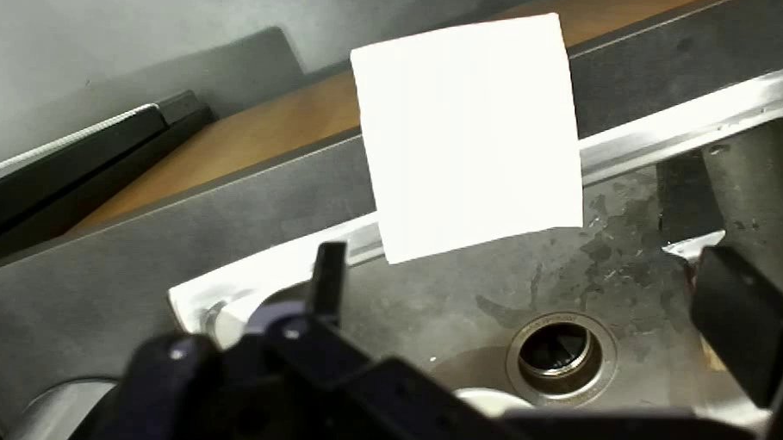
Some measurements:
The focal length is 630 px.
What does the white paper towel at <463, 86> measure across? 142 mm
